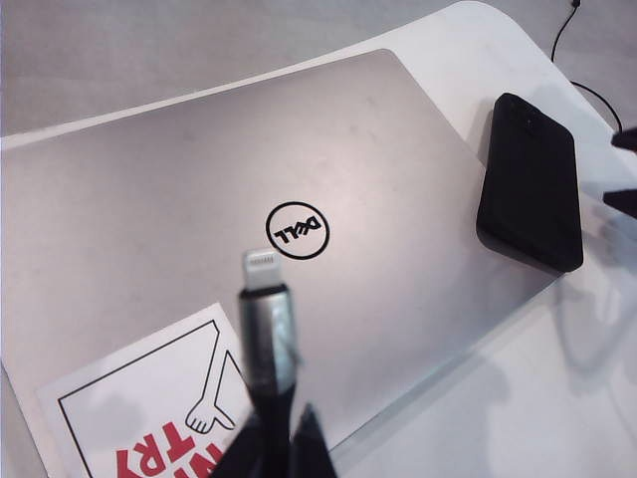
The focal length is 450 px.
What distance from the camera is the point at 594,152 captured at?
16.67 inches

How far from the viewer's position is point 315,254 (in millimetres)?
274

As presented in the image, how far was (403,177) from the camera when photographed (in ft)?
1.052

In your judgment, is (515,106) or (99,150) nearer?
(99,150)

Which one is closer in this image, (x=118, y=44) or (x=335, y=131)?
(x=335, y=131)

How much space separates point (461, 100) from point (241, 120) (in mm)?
210

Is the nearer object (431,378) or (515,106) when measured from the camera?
(431,378)

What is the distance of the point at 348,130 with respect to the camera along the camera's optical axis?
0.326 meters

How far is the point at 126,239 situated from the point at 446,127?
0.246m

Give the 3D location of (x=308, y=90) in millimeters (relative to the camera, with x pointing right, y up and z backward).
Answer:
(-14, 110, -332)

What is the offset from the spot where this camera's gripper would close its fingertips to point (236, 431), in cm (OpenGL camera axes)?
(-3.5, -5.5, -12.5)

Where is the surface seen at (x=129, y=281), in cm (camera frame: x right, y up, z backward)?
(-10.3, -2.1, -23.7)

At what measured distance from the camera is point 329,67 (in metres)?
0.348

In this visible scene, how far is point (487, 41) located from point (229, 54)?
0.984 m

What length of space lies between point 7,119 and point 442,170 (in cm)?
107.3

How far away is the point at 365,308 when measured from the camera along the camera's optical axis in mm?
268

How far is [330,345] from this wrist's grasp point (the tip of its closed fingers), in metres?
0.159

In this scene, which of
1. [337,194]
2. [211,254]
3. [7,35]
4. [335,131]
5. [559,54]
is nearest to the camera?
[211,254]

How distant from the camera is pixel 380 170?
318 millimetres

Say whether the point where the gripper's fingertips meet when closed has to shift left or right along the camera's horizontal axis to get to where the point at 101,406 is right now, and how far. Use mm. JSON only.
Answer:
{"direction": "left", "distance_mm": 95}

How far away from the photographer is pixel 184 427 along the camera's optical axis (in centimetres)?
21.5

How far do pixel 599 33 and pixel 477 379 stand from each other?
2.047 metres

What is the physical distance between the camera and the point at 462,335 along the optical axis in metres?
0.278

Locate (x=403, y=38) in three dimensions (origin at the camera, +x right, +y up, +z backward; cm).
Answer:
(7.1, 18.8, -42.3)

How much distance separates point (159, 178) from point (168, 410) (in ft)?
0.428

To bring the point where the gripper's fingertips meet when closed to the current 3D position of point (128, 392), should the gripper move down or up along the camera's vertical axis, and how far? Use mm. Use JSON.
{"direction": "down", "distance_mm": 34}

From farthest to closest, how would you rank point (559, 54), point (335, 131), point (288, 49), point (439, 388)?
point (559, 54) > point (288, 49) > point (335, 131) > point (439, 388)
